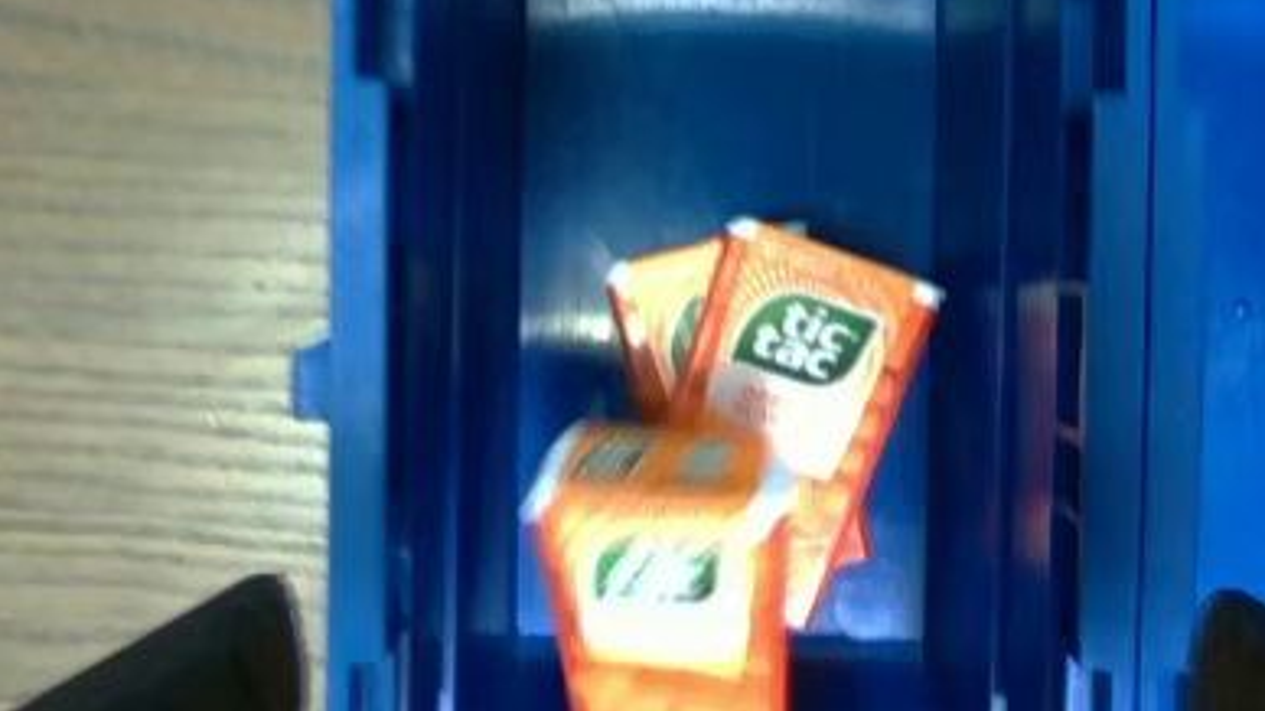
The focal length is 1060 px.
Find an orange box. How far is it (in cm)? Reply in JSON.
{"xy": [656, 507], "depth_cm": 15.6}
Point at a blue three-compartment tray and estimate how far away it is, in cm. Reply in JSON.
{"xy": [1250, 44], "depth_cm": 21.1}
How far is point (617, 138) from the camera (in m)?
0.21
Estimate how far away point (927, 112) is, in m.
0.21
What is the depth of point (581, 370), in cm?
20.7
